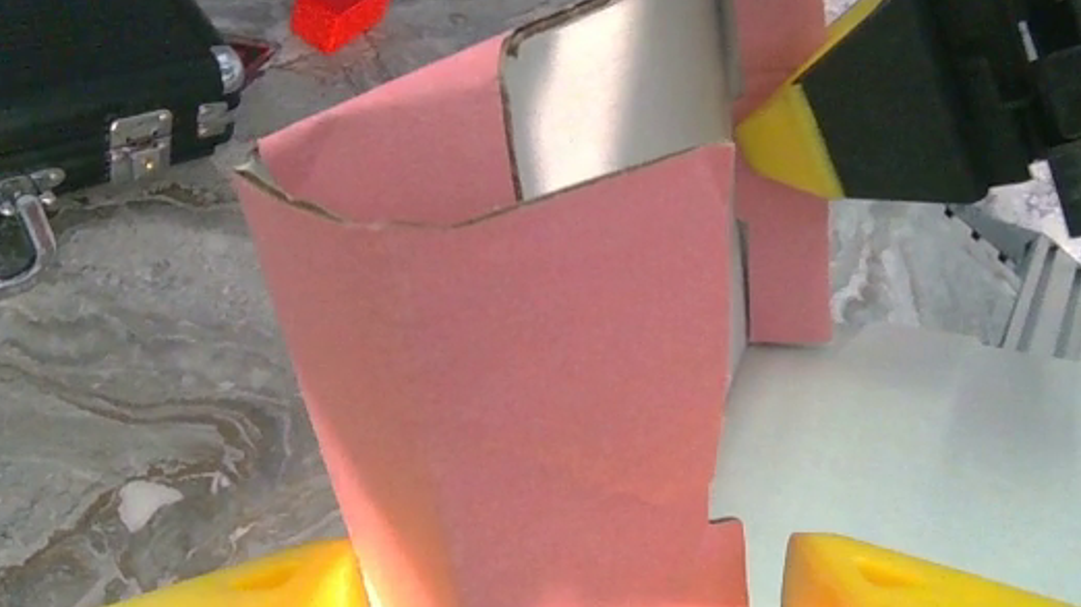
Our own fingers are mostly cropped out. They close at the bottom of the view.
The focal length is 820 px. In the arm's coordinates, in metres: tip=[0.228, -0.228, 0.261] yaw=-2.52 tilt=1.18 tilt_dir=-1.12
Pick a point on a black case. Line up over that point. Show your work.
Black case: at (50, 48)
Spot straight below the gripper: (572, 582)
Offset right in the picture ≈ -0.161 m
Offset up in the picture ≈ 0.252 m
Picture right, in the arm's axes = (cos(yaw), sin(yaw)) = (cos(-2.52), sin(-2.52)) = (-0.813, -0.582)
Picture up, in the arm's axes = (-sin(yaw), cos(yaw)) = (0.582, -0.813)
Move = offset right * picture right + offset up * picture up = -0.161 * (-0.813, -0.582) + 0.252 * (0.582, -0.813) = (0.278, -0.111) m
New position = tip + move = (0.228, -0.228) + (0.278, -0.111) = (0.506, -0.339) m
Distance to move = sqrt(0.278^2 + (-0.111)^2) = 0.299 m
Already lined up (within 0.02 m)? 0.299 >= 0.02, so no
